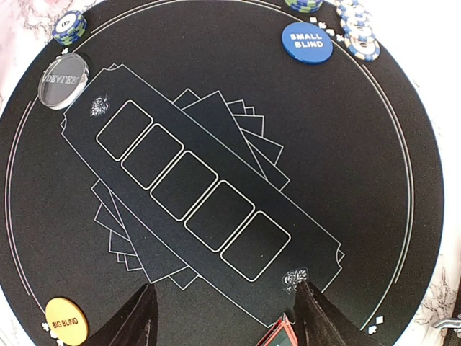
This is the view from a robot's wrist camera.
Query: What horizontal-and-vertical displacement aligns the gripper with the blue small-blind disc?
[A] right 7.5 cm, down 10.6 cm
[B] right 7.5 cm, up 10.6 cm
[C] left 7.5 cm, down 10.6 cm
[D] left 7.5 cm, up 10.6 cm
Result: B
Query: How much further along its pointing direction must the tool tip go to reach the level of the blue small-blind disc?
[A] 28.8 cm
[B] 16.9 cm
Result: B
